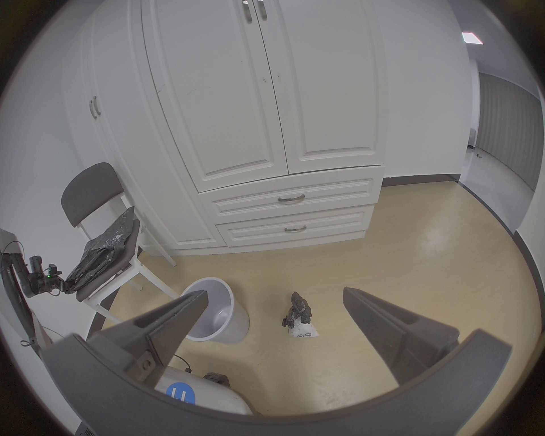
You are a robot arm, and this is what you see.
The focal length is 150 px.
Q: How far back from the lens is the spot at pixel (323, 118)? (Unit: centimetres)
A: I'd estimate 41.1 cm.
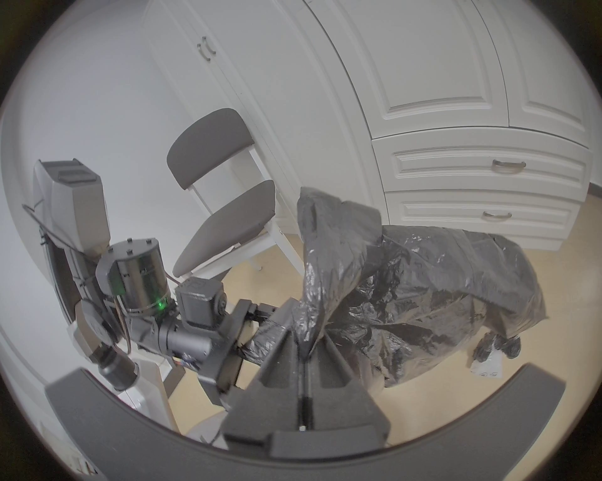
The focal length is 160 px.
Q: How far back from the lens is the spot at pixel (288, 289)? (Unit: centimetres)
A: I'd estimate 76.2 cm.
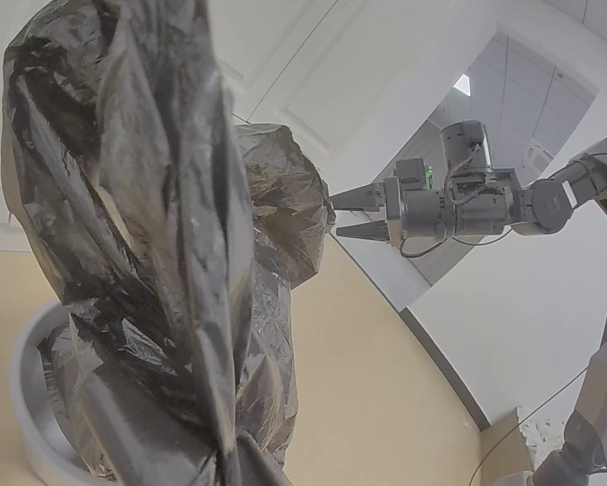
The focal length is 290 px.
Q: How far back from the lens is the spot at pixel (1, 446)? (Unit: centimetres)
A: I'd estimate 18.8 cm.
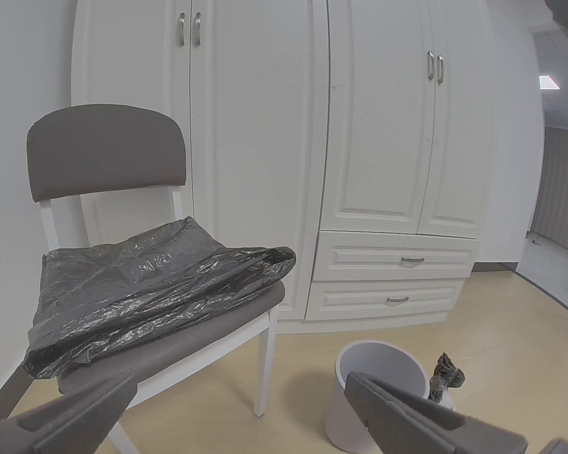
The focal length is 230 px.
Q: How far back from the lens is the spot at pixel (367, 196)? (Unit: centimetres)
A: I'd estimate 76.8 cm.
